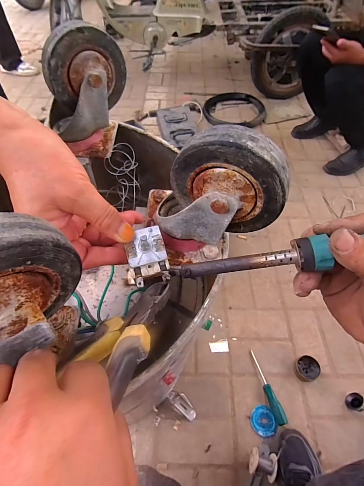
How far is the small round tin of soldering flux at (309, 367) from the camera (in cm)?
74.2
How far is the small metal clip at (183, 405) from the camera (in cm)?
68.7
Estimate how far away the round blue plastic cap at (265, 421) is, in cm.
68.1
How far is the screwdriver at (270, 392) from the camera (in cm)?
72.2
